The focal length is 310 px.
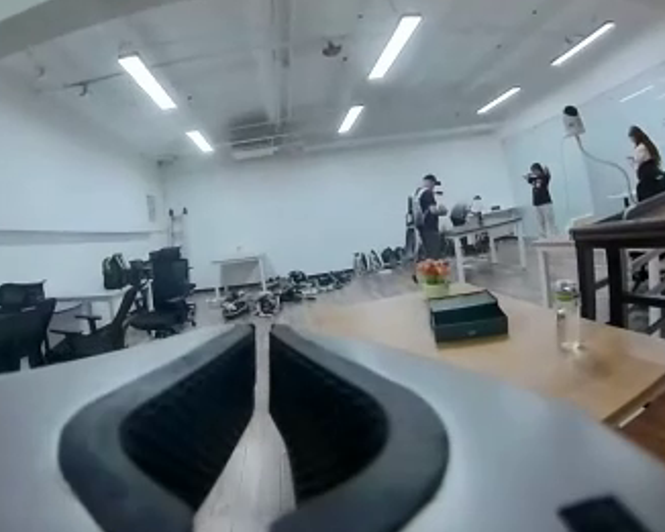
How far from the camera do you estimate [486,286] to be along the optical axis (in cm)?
410.6

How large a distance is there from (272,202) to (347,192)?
152.6cm

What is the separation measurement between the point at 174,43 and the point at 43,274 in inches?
120.91

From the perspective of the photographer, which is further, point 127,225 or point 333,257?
point 333,257

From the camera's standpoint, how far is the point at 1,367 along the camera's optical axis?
48.30 inches

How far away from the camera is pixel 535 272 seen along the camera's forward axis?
13.786ft

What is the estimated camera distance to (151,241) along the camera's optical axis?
5.463 metres

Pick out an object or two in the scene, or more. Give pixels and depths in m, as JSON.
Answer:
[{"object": "black box", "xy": [464, 314], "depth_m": 1.156}]

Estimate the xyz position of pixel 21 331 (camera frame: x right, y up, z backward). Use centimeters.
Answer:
(-178.9, -53.6, -131.6)

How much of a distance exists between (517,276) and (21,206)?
611.1cm

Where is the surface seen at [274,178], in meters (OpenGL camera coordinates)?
(-1.118, 1.706, -5.804)

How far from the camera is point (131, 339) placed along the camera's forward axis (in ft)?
11.285

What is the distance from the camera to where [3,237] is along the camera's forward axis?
6.329 feet

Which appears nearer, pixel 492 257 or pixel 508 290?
pixel 508 290

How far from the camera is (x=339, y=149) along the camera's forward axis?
233.05 inches

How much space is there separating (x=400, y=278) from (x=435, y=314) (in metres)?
4.507

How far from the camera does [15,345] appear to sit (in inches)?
51.39

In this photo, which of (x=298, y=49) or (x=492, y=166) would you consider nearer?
(x=298, y=49)
